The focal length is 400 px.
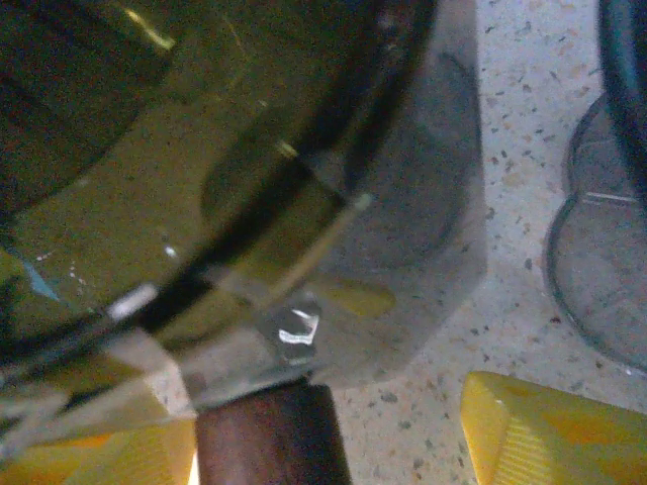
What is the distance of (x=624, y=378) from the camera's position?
93 mm

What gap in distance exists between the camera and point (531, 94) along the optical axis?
11.4cm

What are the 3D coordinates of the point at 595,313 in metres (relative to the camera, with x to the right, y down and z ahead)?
(0.067, 0.017, 0.097)

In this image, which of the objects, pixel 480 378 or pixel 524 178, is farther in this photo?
pixel 524 178

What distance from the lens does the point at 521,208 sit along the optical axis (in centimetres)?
10.9

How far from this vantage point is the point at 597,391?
9.4cm

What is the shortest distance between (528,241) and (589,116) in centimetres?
3.9

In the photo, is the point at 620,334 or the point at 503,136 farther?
the point at 503,136

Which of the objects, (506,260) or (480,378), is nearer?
(480,378)

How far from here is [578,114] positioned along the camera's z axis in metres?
0.109

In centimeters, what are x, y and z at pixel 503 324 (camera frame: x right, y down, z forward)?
(4.7, 2.1, 10.4)

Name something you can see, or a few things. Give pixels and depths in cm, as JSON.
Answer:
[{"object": "brown handle", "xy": [268, 434], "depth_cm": 6.6}]

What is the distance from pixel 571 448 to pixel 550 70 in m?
0.102

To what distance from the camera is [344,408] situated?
4.49 inches

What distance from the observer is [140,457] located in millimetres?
66

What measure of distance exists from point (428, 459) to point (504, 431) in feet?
0.127

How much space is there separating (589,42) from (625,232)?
0.056 metres

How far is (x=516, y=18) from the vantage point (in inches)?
4.76
